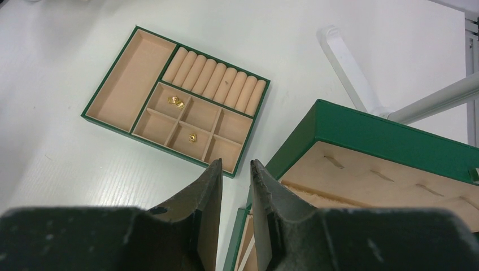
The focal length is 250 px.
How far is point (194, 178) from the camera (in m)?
0.334
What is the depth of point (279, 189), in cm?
9.5
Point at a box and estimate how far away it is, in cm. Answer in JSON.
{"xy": [177, 99], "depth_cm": 35.1}
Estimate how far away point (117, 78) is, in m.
0.349
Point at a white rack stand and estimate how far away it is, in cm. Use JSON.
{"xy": [458, 93], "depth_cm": 24.4}
